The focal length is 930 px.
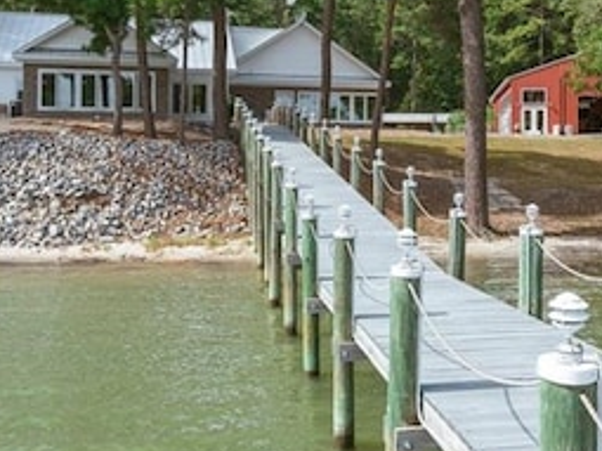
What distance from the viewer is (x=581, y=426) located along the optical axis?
12.5ft

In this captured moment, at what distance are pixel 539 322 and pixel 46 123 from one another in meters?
24.3

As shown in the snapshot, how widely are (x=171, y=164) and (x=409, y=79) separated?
39.7 metres

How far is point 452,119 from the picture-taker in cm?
4536

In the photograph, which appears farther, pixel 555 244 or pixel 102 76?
pixel 102 76

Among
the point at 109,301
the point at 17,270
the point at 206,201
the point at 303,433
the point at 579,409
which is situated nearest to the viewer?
the point at 579,409

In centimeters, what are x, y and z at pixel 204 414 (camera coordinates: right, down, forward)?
(-95, 187, 957)

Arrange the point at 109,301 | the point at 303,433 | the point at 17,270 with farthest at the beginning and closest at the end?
the point at 17,270 > the point at 109,301 > the point at 303,433

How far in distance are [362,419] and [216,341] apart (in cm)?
387

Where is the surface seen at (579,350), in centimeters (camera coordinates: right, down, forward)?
(118, 53, 394)

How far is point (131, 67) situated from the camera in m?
35.0

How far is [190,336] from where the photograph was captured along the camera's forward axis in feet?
43.3

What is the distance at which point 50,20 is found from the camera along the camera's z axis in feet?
130

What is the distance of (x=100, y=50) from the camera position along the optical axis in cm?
2774

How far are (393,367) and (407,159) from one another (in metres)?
23.7

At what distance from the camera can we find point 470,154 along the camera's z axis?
2053 cm

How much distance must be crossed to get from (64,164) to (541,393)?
22.9 m

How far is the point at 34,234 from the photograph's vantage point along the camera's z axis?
74.9ft

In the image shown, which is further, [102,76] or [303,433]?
[102,76]

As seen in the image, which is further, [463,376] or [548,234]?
[548,234]

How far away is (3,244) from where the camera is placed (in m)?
22.6

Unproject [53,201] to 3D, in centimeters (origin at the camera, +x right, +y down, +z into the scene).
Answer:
(-623, -63, 2401)

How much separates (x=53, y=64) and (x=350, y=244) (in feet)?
92.9
